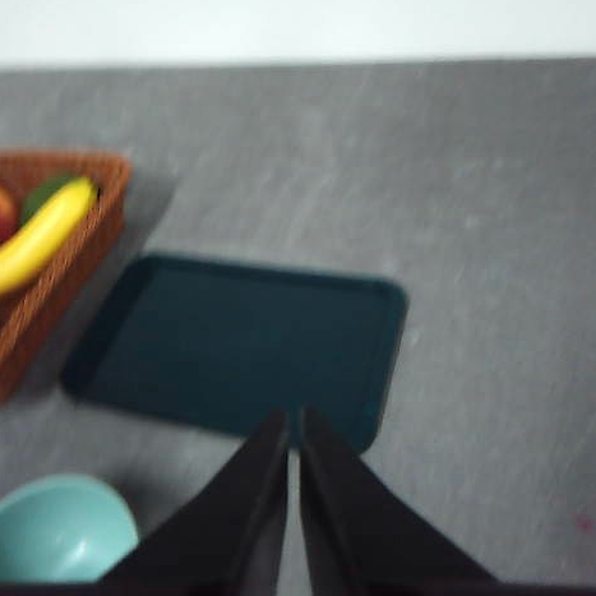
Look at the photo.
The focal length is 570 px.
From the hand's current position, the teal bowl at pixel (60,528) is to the left.
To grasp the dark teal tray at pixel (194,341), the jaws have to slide left.
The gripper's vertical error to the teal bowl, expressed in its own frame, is 22.0 cm down.
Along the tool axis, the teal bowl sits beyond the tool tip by 20.0 cm.
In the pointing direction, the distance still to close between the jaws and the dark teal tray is 33.2 cm.
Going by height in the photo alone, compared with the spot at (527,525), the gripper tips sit higher.
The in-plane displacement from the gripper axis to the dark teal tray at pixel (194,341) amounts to 8.1 cm left and 14.6 cm down.
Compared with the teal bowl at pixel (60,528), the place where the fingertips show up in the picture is higher.
